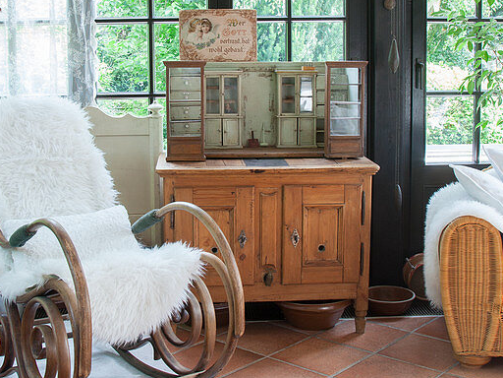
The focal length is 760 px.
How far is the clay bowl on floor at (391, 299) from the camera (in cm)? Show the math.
Edge pixels: (368, 298), (415, 298)
Real span ≈ 23.7 cm
Span in the image = 415 - 368 = 47 px
Depth = focal length · real span / span in the image = 760 · 23.7 / 47 = 383.2 cm
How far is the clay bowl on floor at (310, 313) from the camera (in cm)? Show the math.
Edge pixels: (279, 306), (348, 304)
Real span ≈ 32.2 cm
Span in the image = √((348 - 279)² + (306 - 304)²) = 69 px
Depth = focal length · real span / span in the image = 760 · 32.2 / 69 = 354.7 cm
